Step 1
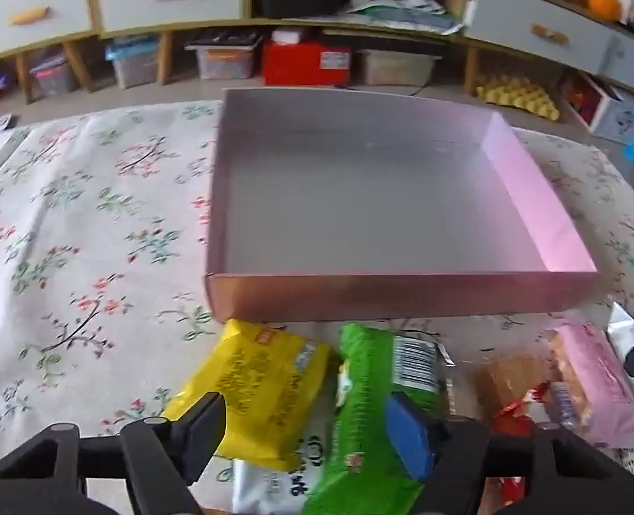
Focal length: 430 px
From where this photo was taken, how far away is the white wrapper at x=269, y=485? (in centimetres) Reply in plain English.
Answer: Close to 17.0 centimetres.
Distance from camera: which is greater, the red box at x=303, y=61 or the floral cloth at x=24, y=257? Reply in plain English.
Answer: The red box, by depth.
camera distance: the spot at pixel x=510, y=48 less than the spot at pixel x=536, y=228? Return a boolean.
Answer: False
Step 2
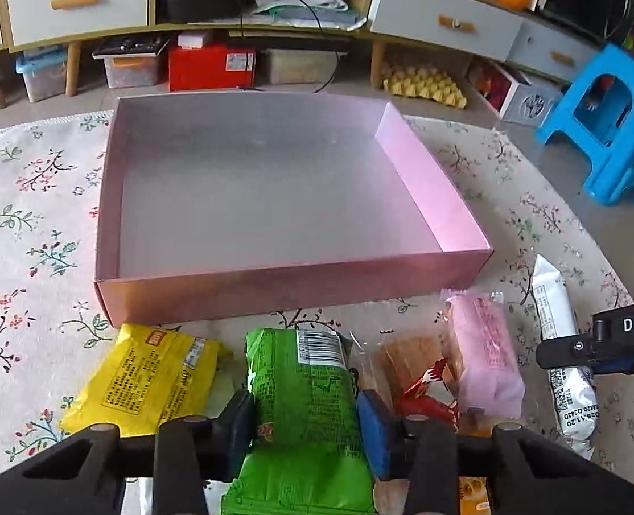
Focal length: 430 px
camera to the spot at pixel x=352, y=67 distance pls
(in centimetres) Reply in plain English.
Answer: About 122.2 centimetres.
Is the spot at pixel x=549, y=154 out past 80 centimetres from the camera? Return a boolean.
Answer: True
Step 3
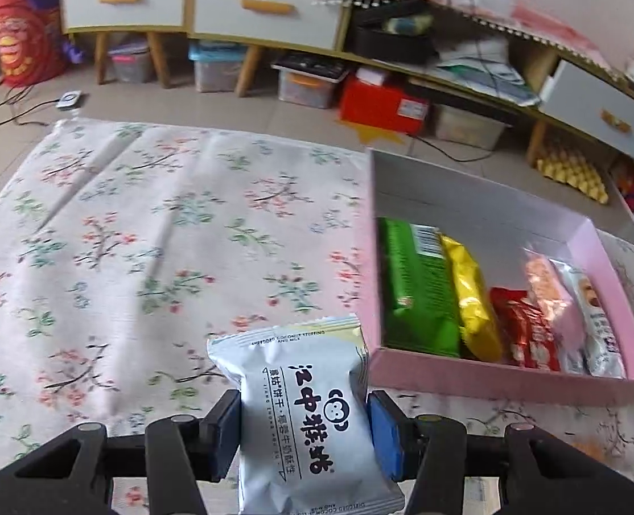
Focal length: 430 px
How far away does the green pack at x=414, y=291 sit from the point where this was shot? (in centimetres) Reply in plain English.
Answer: Estimated at 25.3 centimetres.
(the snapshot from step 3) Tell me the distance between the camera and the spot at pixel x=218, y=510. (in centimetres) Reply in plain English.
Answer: I'd say 18.7 centimetres.
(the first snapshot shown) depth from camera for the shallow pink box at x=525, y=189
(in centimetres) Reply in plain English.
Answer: I'd estimate 32.2 centimetres.
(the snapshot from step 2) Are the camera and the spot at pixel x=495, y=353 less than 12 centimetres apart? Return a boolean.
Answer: False
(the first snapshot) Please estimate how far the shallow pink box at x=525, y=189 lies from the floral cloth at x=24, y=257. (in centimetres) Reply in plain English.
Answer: Straight line: 39.1 centimetres.
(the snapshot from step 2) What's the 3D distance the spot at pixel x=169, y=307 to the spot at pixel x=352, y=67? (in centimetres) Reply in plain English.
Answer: I get 119.1 centimetres.
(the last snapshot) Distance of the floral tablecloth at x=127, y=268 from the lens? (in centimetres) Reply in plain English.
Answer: It's 27.6 centimetres away.
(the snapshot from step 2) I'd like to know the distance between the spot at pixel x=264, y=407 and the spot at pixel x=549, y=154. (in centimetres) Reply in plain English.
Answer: Best guess: 139.9 centimetres.
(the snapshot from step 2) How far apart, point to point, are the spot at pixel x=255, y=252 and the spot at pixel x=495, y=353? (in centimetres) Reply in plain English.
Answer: Just about 16.6 centimetres.
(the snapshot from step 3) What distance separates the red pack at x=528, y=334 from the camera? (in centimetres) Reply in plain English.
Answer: That's 26.9 centimetres.
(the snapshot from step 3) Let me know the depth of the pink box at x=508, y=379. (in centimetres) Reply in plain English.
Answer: It's roughly 24.1 centimetres from the lens.
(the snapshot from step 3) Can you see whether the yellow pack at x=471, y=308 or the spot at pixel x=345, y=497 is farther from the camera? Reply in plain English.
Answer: I'd go with the yellow pack at x=471, y=308.
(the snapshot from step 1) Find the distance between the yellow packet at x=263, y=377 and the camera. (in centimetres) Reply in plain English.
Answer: The camera is 18.2 centimetres from the yellow packet at x=263, y=377.
